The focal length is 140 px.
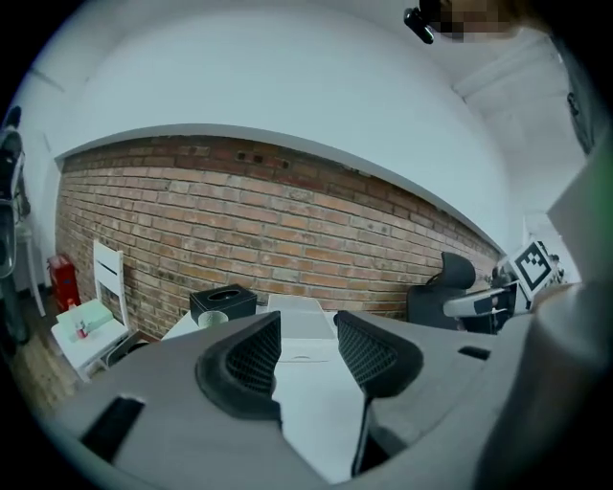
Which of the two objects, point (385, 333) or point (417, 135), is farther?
point (417, 135)

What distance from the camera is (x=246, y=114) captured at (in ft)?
1.235

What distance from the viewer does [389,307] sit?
73.0 cm

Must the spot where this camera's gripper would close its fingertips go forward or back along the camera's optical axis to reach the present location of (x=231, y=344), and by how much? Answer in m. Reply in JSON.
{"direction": "back", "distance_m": 0.043}

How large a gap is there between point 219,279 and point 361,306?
27.23 inches

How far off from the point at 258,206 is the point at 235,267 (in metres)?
0.272

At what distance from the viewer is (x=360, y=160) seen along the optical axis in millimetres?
487

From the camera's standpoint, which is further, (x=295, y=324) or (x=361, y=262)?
(x=361, y=262)

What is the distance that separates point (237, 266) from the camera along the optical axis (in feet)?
1.840

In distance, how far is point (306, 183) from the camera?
580 millimetres

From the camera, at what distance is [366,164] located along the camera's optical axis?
503 mm

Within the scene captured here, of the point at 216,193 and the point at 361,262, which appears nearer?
the point at 216,193

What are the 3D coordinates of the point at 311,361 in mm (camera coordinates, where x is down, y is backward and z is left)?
(333, -337, -8)

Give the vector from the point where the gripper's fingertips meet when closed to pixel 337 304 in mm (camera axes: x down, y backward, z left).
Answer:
(249, -552, -131)

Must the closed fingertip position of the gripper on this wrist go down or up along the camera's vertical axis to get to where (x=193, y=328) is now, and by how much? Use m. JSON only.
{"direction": "down", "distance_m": 0.214}

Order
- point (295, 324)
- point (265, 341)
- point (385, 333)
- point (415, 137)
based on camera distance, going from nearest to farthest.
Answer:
1. point (385, 333)
2. point (265, 341)
3. point (295, 324)
4. point (415, 137)

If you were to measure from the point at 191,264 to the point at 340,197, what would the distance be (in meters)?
0.720

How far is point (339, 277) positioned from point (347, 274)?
40mm

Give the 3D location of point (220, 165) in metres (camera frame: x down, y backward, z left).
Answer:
(-0.325, -0.505, 0.368)

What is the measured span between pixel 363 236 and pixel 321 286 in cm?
30.3

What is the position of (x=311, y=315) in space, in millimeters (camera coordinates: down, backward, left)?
(248, -460, -9)

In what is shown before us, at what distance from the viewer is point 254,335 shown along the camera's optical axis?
8.2 cm

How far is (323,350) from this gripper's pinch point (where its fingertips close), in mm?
348

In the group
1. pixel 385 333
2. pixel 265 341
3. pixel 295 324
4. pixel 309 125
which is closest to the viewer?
pixel 385 333

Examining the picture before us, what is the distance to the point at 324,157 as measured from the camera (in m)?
0.532

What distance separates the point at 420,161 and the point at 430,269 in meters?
0.669

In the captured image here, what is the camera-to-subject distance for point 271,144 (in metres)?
0.533
